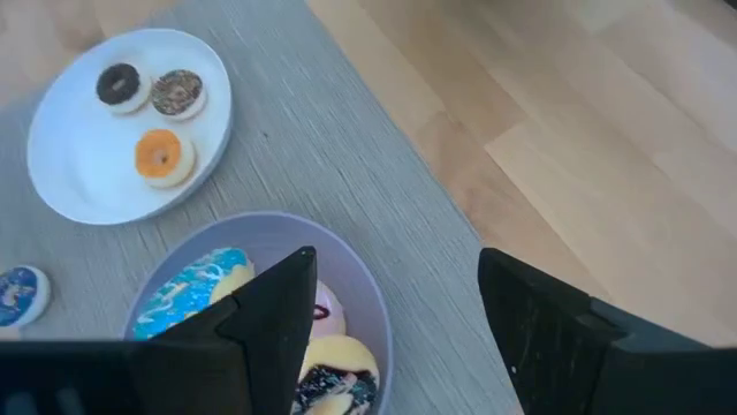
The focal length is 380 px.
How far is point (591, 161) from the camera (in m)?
0.294
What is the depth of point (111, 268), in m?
0.323
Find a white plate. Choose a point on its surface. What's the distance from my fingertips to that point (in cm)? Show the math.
Where the fingertips would meet: at (405, 272), depth ≈ 10.9 cm
White plate: at (69, 173), depth ≈ 34.7 cm
Ahead = object depth - fingertip depth = 34.7 - 10.9 = 23.8 cm
Right of the fingertips ≈ -29.1 cm
Down from the fingertips ≈ -5.2 cm
Distance = sqrt(ahead^2 + right^2 + down^2) = sqrt(23.8^2 + (-29.1)^2 + (-5.2)^2) = 38.0 cm
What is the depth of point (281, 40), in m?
0.372
